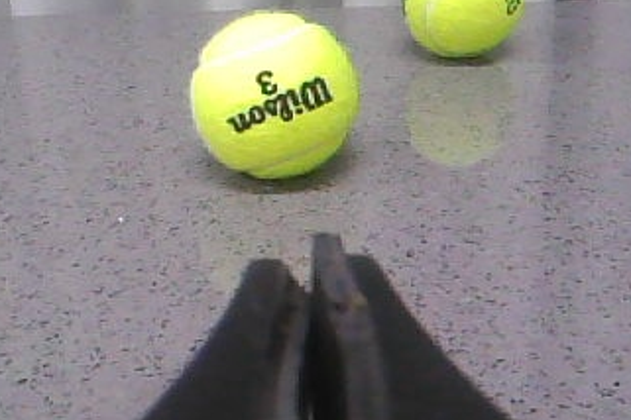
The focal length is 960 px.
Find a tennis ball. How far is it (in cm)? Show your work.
Pixel: (276, 95)
Opposite edges: (191, 95), (358, 95)
Size in pixels = 358 - 191 = 167 px
Physical size ≈ 6.7 cm
Distance = focal length · physical size / size in pixels = 960 · 6.7 / 167 = 38.5 cm
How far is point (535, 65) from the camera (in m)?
0.533
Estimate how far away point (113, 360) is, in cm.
28.3
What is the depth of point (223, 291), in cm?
31.6
